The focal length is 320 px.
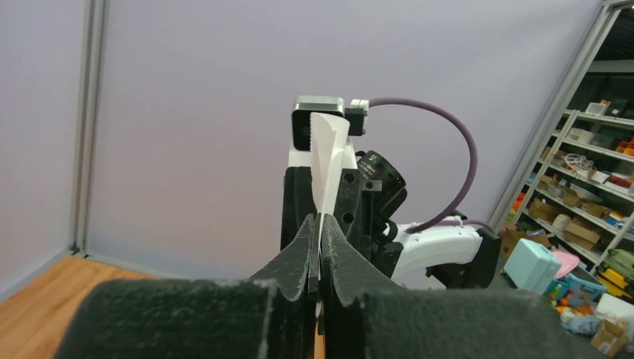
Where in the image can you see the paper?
[327, 153]

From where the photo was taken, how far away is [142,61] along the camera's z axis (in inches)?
28.49

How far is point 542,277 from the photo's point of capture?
3217mm

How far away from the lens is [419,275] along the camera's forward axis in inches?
34.90

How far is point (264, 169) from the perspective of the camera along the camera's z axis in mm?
806

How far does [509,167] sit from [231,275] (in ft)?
2.586

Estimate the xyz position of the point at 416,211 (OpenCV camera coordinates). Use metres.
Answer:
(0.243, 0.074, 0.835)

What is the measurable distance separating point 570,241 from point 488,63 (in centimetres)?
440.3

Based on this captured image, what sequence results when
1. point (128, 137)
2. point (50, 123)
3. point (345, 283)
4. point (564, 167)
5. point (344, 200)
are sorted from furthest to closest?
1. point (564, 167)
2. point (128, 137)
3. point (50, 123)
4. point (344, 200)
5. point (345, 283)

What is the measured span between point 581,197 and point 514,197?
4.382m

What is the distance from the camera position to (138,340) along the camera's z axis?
0.029m

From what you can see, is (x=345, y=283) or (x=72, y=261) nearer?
(x=345, y=283)

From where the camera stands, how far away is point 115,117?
762 millimetres

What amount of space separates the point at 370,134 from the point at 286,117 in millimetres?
203

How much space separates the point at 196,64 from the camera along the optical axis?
726mm

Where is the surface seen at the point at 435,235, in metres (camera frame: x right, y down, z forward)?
(0.157, 0.074, 0.450)

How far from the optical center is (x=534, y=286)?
3.246 metres

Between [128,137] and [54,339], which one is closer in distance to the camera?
[54,339]
